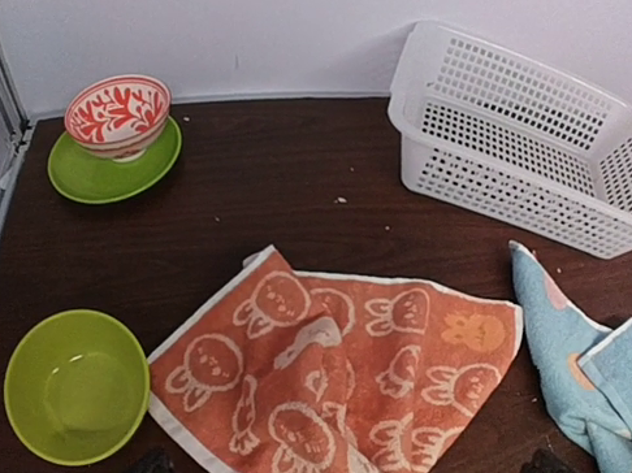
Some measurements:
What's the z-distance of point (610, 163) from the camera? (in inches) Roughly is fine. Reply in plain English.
Somewhere near 20 in.

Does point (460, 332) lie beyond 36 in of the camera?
nope

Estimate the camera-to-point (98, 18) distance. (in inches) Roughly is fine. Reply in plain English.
I'd say 17 in.

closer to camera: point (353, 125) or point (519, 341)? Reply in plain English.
Closer: point (519, 341)

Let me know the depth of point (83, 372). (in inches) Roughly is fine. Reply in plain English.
Estimated at 12 in.

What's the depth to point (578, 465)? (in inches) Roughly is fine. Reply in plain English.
Its depth is about 12 in.

